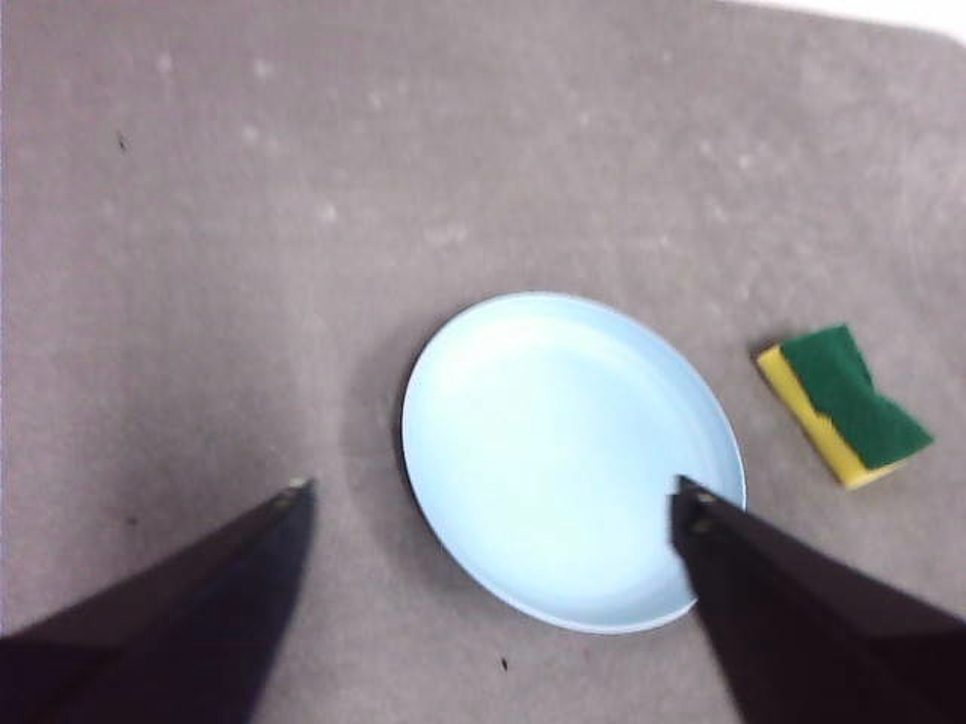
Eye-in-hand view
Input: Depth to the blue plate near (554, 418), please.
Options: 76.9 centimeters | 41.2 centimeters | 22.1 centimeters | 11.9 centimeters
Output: 41.2 centimeters
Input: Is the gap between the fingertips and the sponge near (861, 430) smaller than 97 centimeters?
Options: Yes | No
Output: Yes
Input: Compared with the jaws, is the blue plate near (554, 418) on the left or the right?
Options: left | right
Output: right
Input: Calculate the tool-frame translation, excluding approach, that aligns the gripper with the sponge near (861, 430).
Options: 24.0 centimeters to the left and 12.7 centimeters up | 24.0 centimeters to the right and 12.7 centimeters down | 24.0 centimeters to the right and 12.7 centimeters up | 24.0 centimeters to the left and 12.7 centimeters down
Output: 24.0 centimeters to the right and 12.7 centimeters down
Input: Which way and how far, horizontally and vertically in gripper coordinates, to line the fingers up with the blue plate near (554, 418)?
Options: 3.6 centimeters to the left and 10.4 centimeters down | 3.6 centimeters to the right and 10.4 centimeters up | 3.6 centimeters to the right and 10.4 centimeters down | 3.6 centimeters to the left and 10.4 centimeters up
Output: 3.6 centimeters to the right and 10.4 centimeters down
